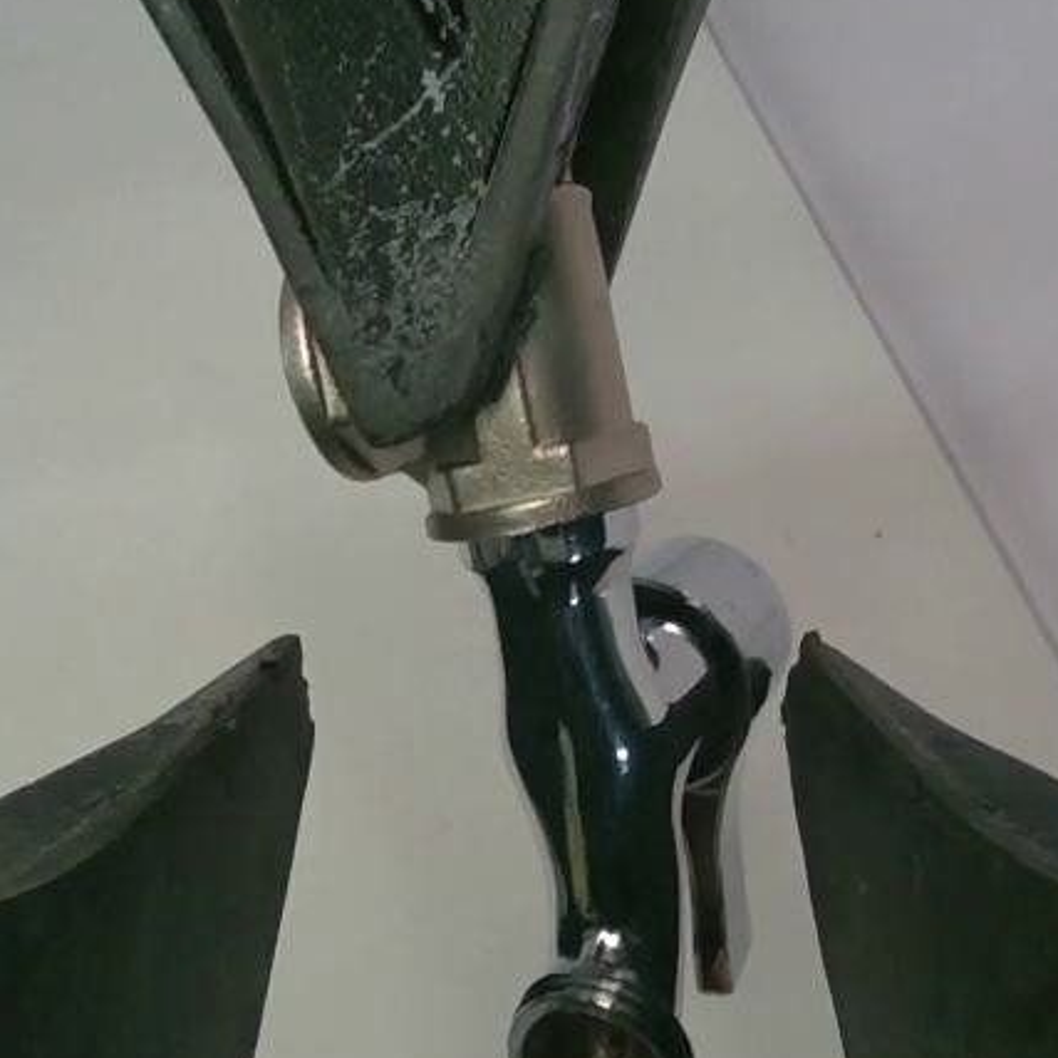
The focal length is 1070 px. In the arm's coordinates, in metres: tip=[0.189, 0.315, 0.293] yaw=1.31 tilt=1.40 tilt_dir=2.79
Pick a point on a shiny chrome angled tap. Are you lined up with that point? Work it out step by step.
Shiny chrome angled tap: pixel (642, 642)
Where the gripper would land if lowered straight down: (550, 659)
Gap right in the image ≈ -0.010 m, ignoring height (the point only appears right of the landing spot because of the viewpoint)
Gap up in the image ≈ -0.014 m
Image right, in the arm's axes = (cos(yaw), sin(yaw)) = (cos(1.31), sin(1.31)) = (0.258, 0.966)
Image up, in the arm's axes = (-sin(yaw), cos(yaw)) = (-0.966, 0.258)
Move = gap right × image right + gap up × image up = -0.010 × (0.258, 0.966) + (-0.014) × (-0.966, 0.258) = (0.011, -0.013) m
Target = tip + move = (0.189, 0.315) + (0.011, -0.013) = (0.200, 0.302) m
Length of the move = √(0.011² + (-0.013)²) = 0.017 m
Lined up (within 0.02 m)? 0.017 < 0.02, so yes
